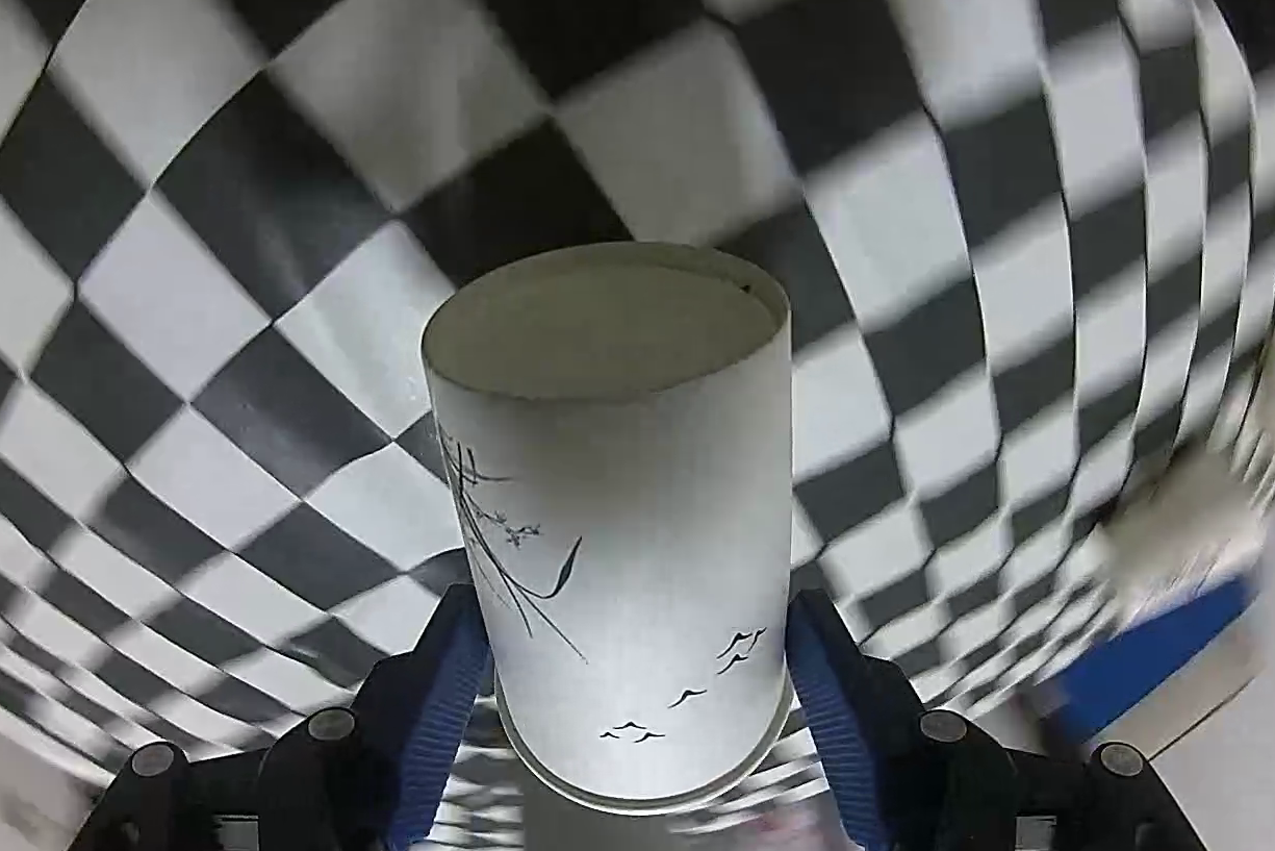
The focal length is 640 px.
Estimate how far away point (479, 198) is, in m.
0.119
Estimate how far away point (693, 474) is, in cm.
8.2
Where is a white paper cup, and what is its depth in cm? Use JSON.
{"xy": [608, 388], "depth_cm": 7.7}
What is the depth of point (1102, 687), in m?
0.835
